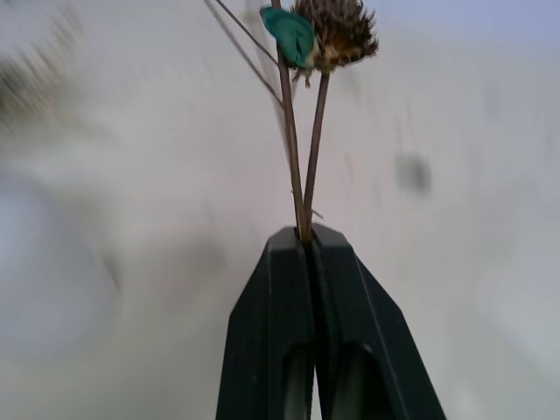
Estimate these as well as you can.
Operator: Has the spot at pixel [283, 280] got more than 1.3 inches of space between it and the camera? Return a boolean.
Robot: True
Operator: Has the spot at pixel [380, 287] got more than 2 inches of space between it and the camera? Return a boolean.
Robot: True
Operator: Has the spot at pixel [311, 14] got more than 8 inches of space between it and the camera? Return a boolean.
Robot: False
